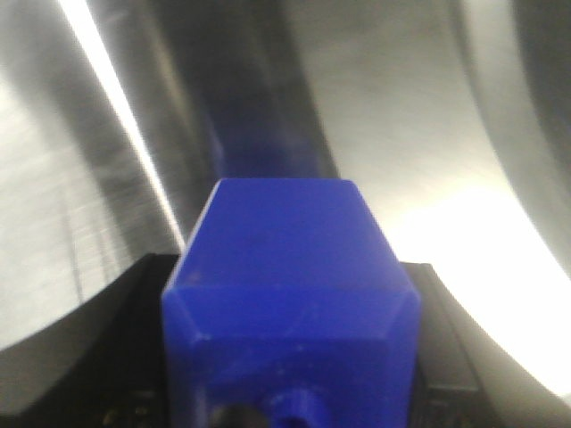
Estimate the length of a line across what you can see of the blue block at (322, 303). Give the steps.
True size ≈ 4.2 cm
Endpoints: (162, 303), (419, 303)
Size in the image = 419 − 162 = 257 px
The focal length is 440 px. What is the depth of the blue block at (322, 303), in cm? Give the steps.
Depth = focal length × true size / size in the image = 440 × 4.2 / 257 = 7.2 cm
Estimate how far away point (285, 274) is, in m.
0.08
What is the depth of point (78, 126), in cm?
15.4
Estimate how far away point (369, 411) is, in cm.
7.3
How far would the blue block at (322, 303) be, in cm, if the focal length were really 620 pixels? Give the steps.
Depth = focal length × true size / size in the image = 620 × 4.2 / 257 = 10.1 cm
